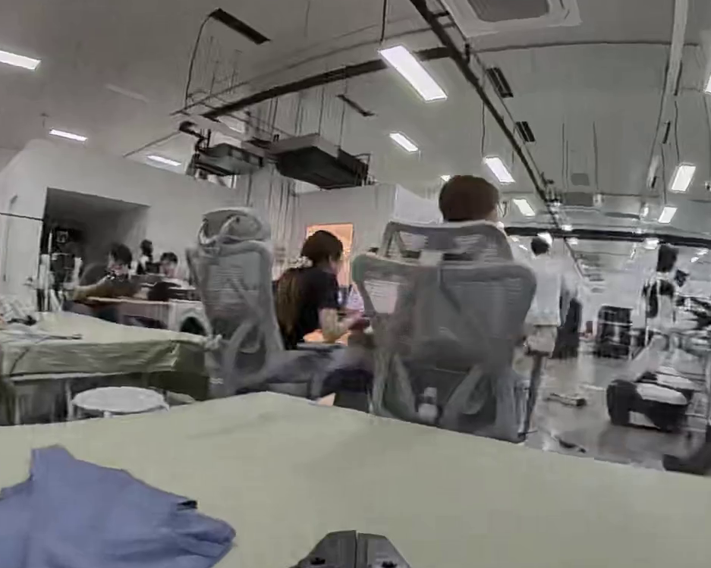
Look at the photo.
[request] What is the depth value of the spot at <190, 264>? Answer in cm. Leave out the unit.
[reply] 171.0
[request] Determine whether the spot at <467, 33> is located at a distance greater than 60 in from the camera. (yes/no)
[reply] Yes.
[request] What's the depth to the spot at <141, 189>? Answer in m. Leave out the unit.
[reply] 6.519
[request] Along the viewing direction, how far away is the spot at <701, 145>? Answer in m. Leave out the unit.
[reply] 4.882
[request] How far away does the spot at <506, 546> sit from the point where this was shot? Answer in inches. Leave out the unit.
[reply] 19.2
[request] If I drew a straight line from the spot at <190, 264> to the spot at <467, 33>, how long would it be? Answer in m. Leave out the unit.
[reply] 3.055
